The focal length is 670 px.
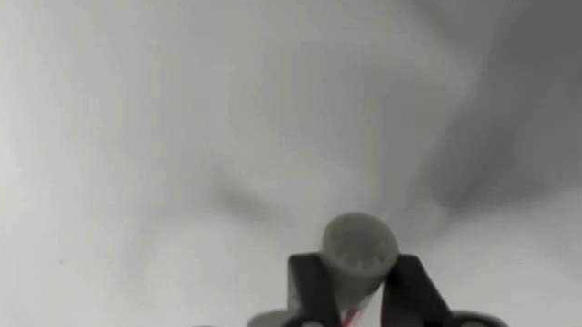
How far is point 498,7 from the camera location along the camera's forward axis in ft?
0.641

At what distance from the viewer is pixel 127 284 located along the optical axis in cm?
27.0

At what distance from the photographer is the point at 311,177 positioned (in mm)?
231

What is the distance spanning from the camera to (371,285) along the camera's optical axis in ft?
0.530

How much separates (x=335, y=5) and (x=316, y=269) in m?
0.083

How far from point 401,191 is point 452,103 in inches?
1.37

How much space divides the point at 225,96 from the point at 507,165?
0.092m

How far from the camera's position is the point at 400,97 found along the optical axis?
0.697ft

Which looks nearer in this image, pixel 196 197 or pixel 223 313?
pixel 196 197

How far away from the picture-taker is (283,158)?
0.750ft

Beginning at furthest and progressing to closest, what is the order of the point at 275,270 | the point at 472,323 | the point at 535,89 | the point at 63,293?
the point at 63,293 → the point at 275,270 → the point at 535,89 → the point at 472,323

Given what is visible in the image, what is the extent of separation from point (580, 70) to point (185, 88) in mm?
117

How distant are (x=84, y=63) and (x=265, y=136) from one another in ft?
0.210

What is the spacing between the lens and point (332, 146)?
0.224 meters

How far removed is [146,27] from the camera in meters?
0.210

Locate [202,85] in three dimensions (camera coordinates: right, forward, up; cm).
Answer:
(-2.9, 21.8, 2.5)

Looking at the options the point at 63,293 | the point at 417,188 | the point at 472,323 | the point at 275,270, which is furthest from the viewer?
the point at 63,293

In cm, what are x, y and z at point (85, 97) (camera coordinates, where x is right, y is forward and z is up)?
(-7.0, 22.6, 2.2)

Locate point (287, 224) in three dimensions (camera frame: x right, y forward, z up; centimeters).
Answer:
(-0.2, 24.3, -2.2)

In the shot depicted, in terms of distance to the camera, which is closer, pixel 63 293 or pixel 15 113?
pixel 15 113

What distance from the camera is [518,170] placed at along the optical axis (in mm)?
220

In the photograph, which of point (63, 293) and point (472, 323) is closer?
point (472, 323)

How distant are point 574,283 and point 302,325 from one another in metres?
0.148
